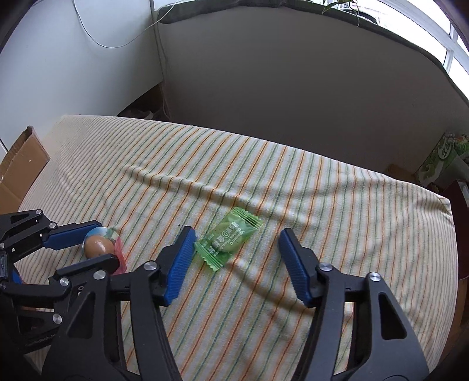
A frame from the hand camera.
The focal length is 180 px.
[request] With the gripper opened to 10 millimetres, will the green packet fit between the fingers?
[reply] No.
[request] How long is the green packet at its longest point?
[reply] 47 millimetres.
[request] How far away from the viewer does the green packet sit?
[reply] 126 millimetres.
